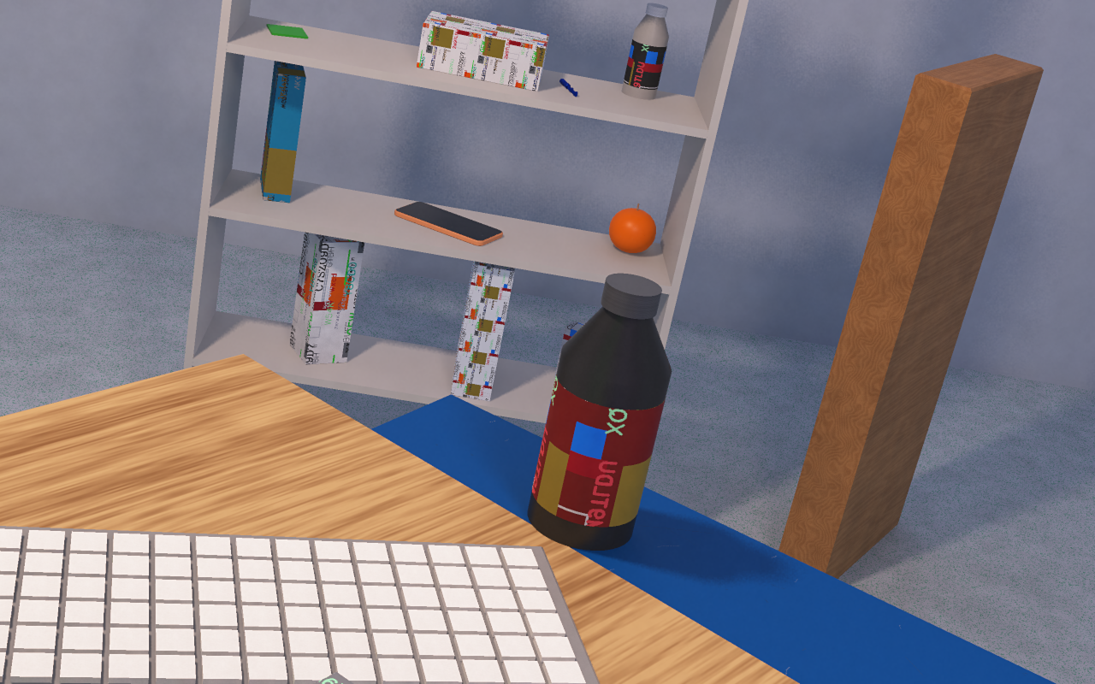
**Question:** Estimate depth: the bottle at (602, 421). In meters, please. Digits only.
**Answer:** 0.79

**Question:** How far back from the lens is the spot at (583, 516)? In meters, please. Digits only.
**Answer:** 0.82

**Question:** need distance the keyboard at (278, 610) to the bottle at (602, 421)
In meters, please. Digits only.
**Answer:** 0.20

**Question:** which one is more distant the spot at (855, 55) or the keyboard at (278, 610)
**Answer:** spot at (855, 55)

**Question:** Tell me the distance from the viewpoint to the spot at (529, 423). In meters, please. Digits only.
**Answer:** 2.81

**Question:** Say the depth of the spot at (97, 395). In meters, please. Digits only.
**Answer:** 0.88

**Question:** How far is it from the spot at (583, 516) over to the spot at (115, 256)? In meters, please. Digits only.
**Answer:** 2.52

